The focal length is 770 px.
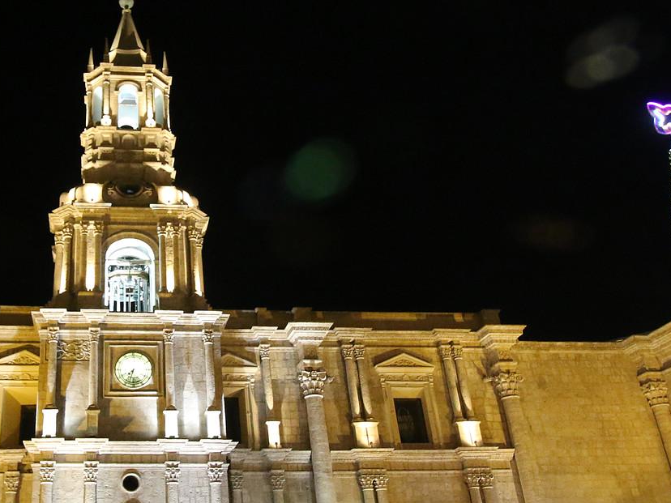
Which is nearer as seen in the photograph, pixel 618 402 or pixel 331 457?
pixel 331 457

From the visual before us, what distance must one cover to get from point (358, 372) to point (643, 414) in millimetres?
10321

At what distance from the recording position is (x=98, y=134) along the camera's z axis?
2662 cm

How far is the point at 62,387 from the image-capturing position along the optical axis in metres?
21.0

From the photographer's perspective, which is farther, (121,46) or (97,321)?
(121,46)

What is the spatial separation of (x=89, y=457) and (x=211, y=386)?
162 inches

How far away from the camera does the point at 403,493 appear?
82.5 feet

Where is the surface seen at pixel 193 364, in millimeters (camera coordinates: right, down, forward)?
(-4315, 3401, 22478)

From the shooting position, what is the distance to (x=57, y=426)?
20270 mm

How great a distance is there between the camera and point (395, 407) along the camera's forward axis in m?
27.0

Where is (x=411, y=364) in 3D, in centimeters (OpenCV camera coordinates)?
(231, 387, 2718)

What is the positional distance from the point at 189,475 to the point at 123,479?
181 centimetres

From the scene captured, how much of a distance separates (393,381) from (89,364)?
1062 cm

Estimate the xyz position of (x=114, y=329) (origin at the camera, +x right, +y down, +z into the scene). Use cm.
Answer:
(-669, 236, 2224)

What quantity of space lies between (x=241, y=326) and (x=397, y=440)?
20.4 feet

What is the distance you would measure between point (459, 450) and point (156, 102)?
16227 mm

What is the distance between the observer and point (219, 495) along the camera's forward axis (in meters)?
20.6

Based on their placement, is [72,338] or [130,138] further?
[130,138]

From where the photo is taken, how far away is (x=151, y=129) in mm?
27359

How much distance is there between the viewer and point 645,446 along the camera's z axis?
94.5ft

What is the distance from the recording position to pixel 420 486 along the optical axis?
25452 millimetres
